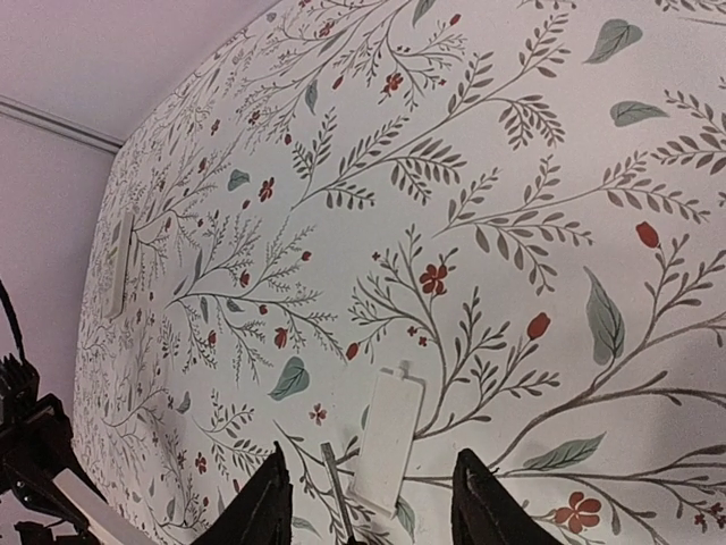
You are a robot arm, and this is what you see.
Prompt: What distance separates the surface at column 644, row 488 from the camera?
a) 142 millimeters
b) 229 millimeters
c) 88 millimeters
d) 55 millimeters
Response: c) 88 millimeters

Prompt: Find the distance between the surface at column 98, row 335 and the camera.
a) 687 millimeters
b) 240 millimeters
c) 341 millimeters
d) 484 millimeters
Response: d) 484 millimeters

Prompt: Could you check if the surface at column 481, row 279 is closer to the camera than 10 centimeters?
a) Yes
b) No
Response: b) No

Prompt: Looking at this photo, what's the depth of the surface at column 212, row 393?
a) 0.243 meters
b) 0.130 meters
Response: a) 0.243 meters

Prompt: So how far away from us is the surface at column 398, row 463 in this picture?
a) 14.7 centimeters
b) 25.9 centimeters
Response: a) 14.7 centimeters

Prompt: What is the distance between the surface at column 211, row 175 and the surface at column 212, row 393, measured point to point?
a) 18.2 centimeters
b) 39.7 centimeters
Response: a) 18.2 centimeters

